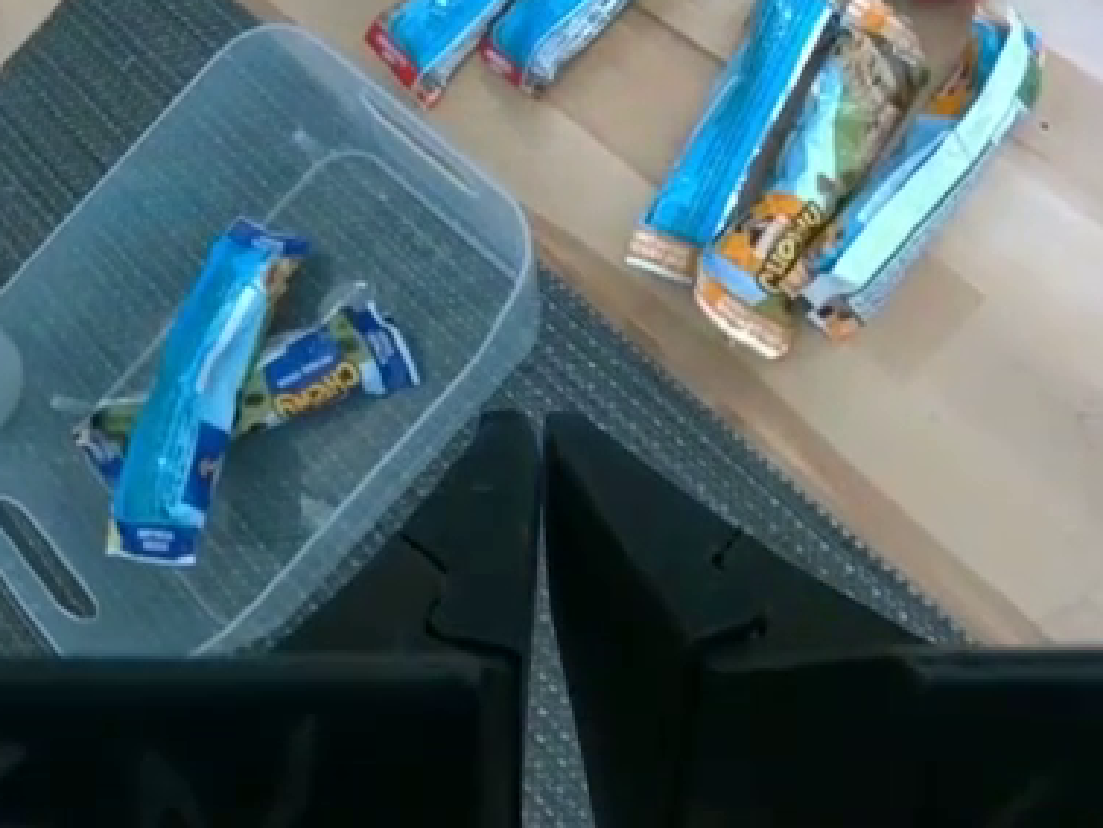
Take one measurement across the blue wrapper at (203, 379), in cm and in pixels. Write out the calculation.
Actual span ≈ 12.9 cm
Opposite edges: (139, 557), (259, 228)
Apparent span = √((259 − 139)² + (557 − 228)²) = 350 px
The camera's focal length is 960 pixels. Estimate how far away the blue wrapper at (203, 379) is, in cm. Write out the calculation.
Depth = focal length × actual span / apparent span = 960 × 12.9 / 350 = 35.4 cm
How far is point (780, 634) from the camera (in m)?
0.061
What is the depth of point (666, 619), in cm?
6.5
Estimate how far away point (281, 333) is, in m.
0.361
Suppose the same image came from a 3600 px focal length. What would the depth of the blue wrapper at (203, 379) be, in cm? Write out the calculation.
Depth = focal length × actual span / apparent span = 3600 × 12.9 / 350 = 132.7 cm
